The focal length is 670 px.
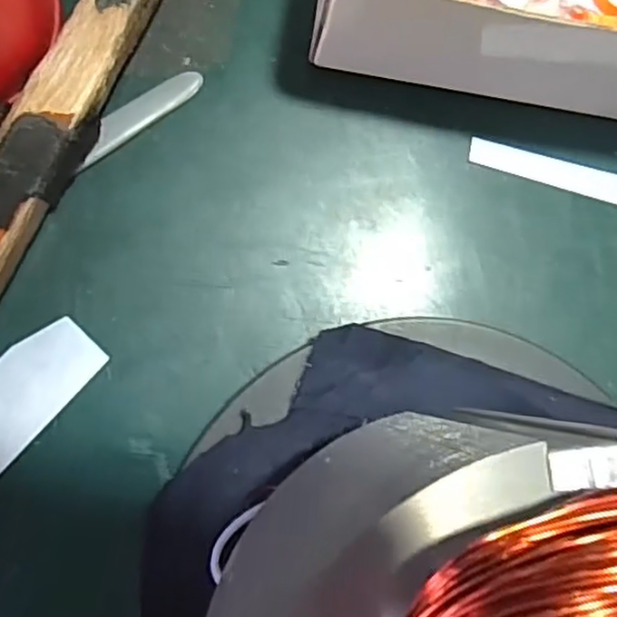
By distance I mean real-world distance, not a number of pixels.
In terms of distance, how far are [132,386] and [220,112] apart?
0.116 m

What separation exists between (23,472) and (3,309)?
0.194 ft

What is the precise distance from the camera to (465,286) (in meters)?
0.282

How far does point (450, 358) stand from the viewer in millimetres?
265

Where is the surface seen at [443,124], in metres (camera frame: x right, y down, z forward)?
(0.059, -0.082, 0.283)

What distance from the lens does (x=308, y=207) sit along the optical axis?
0.277 meters

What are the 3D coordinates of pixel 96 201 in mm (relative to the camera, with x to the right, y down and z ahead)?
(-87, -46, 267)

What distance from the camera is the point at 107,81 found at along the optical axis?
255mm

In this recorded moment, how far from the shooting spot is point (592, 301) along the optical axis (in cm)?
28.6

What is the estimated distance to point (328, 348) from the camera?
0.846ft

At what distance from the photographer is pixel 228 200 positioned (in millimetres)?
273

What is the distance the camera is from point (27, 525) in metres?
0.256

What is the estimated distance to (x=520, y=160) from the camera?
28.7cm

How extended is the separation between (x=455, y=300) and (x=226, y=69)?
13.9 centimetres

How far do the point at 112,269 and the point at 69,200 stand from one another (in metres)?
0.033

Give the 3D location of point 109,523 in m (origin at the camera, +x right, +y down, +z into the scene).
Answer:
(-0.073, 0.073, 0.263)
